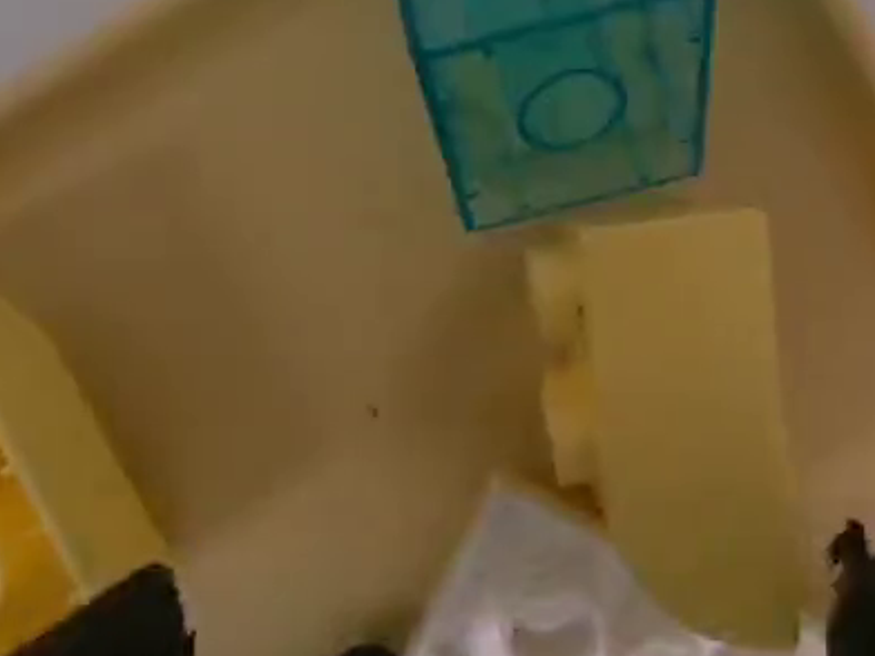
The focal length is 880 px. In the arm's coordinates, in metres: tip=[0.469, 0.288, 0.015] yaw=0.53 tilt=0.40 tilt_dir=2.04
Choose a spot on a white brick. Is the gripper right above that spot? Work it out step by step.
White brick: pixel (554, 643)
Where the gripper would land: (506, 548)
Offset right in the image: about 0.006 m
Offset up in the image: about -0.013 m
Image right, in the arm's axes = (cos(yaw), sin(yaw)) = (cos(0.53), sin(0.53)) = (0.863, 0.506)
Image up, in the arm's axes = (-sin(yaw), cos(yaw)) = (-0.506, 0.863)
Move = offset right * image right + offset up * image up = 0.006 * (0.863, 0.506) + (-0.013) * (-0.506, 0.863) = (0.012, -0.008) m
New position = tip + move = (0.469, 0.288) + (0.012, -0.008) = (0.481, 0.280) m
Distance to move = sqrt(0.012^2 + (-0.008)^2) = 0.014 m
Lined up (within 0.02 m)? 0.014 < 0.02, so yes
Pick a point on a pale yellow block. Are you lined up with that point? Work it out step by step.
Pale yellow block: pixel (693, 396)
Where the gripper would land: (506, 548)
Offset right in the image: about 0.019 m
Offset up in the image: about 0.023 m
Image right, in the arm's axes = (cos(yaw), sin(yaw)) = (cos(0.53), sin(0.53)) = (0.863, 0.506)
Image up, in the arm's axes = (-sin(yaw), cos(yaw)) = (-0.506, 0.863)
Move = offset right * image right + offset up * image up = 0.019 * (0.863, 0.506) + 0.023 * (-0.506, 0.863) = (0.005, 0.029) m
New position = tip + move = (0.469, 0.288) + (0.005, 0.029) = (0.474, 0.317) m
Distance to move = sqrt(0.005^2 + 0.029^2) = 0.029 m
Lined up (within 0.02 m)? 0.029 >= 0.02, so no
